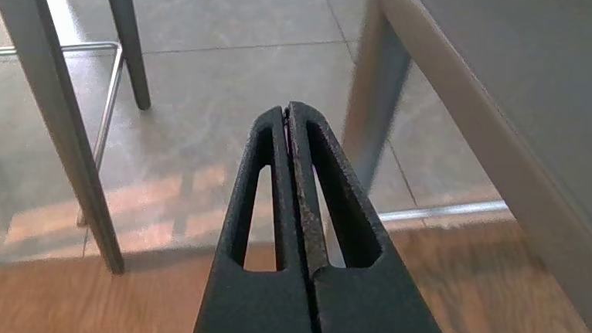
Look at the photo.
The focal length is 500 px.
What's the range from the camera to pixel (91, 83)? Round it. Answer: about 112 cm
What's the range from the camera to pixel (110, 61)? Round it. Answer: about 118 cm
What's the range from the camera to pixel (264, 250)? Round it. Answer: about 86 cm
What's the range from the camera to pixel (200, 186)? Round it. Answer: about 94 cm
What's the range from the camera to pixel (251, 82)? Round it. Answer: about 116 cm
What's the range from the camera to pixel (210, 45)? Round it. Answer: about 125 cm
